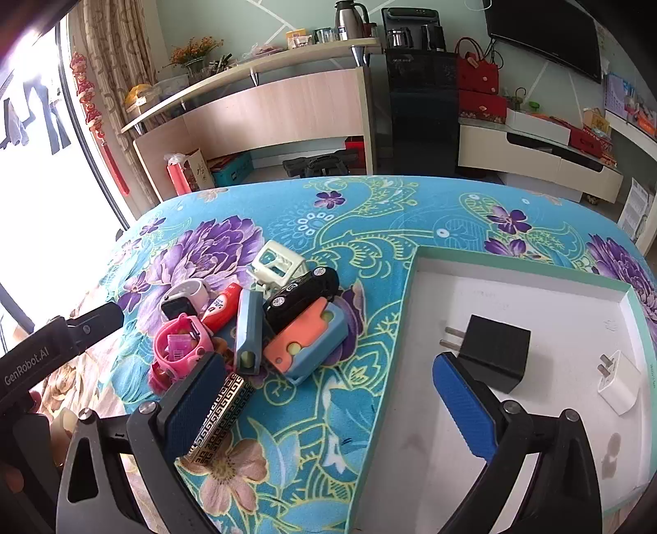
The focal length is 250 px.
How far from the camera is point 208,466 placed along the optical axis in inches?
5.34

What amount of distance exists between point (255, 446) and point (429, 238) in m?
0.258

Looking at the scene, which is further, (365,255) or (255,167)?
(255,167)

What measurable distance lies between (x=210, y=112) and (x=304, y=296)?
5.326ft

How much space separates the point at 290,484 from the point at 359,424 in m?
0.064

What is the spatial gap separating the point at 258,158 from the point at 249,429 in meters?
1.812

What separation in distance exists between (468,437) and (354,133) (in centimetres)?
144.5

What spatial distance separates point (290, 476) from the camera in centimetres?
13.0

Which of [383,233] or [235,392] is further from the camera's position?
[383,233]

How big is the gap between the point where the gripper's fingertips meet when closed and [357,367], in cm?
6.4

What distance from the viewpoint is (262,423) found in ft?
0.525

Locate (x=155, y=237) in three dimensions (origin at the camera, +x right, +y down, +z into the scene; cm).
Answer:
(-31.3, -8.3, 37.8)

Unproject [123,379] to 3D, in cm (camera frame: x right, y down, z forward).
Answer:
(-21.9, 10.3, 18.9)

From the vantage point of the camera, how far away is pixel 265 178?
1492 millimetres

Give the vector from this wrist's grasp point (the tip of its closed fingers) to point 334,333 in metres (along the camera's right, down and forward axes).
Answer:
(0.004, 0.002, 0.060)

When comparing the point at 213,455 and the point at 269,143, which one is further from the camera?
the point at 269,143

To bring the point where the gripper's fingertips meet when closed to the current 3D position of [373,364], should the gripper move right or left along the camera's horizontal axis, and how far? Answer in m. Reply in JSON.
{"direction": "right", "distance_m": 0.034}

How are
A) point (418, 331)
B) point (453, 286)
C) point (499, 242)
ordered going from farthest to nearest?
1. point (499, 242)
2. point (453, 286)
3. point (418, 331)

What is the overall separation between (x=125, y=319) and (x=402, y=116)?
1227mm

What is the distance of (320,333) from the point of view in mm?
188

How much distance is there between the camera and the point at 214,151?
141.0 cm

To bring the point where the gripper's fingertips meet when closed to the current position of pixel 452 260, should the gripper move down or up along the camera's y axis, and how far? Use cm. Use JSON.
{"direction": "up", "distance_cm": 5.7}

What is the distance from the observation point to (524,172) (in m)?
0.939

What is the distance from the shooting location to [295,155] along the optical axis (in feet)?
5.042

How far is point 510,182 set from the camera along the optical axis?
106.6 cm

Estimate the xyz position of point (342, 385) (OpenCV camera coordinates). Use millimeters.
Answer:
(11, 75, 174)

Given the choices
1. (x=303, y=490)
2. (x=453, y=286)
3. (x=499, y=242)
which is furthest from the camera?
(x=499, y=242)
